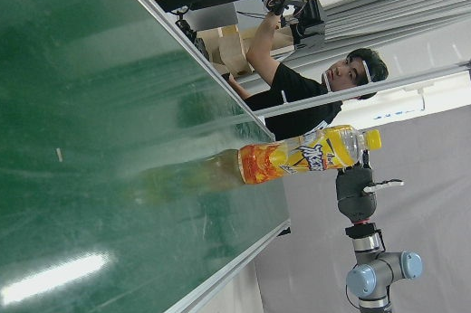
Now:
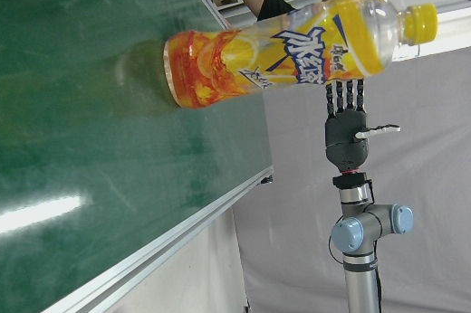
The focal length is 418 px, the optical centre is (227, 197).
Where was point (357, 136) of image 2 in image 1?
[365, 190]
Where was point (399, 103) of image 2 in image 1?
[404, 158]
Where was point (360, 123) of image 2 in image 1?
[367, 178]
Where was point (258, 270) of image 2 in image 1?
out of view
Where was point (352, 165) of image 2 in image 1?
[363, 217]
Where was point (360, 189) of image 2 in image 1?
[371, 238]
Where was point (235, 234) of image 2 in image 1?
[257, 284]
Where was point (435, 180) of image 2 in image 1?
[443, 228]
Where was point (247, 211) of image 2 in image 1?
[267, 261]
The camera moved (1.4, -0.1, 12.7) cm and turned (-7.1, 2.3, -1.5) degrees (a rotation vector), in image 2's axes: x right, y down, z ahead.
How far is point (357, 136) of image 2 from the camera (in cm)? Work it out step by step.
Same point in image 1: (365, 190)
Lens distortion: small
Without the rotation = (365, 190) rotated by (7.1, -2.3, 1.5) degrees = (349, 142)
Parallax in x = 349 − 357 = -8 px, too small to triangulate
Depth ≈ 109.0 cm
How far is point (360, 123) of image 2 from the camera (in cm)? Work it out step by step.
Same point in image 1: (367, 178)
Lens distortion: small
Without the rotation = (367, 178) rotated by (7.1, -2.3, 1.5) degrees = (351, 130)
Parallax in x = 351 − 360 = -9 px, too small to triangulate
Depth ≈ 109.4 cm
